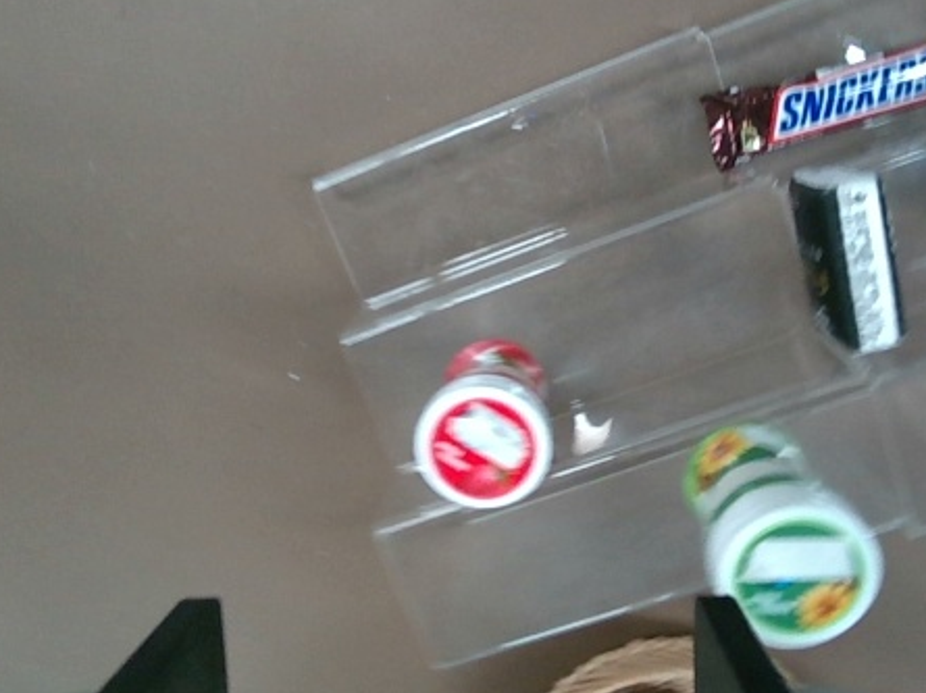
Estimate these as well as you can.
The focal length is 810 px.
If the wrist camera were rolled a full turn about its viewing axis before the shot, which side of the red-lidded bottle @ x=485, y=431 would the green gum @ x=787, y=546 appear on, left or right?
right

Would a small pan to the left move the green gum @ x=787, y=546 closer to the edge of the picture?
yes

